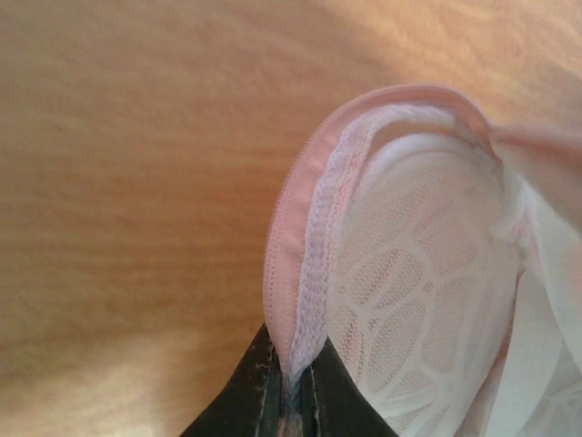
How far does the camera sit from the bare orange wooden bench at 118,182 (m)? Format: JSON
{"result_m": 0.107}
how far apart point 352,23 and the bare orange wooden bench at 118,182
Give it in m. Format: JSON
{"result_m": 0.116}
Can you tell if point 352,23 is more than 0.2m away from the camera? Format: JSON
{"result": false}
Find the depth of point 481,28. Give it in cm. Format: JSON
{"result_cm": 20.1}
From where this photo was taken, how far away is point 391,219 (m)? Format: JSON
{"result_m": 0.155}
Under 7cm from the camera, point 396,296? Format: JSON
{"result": false}
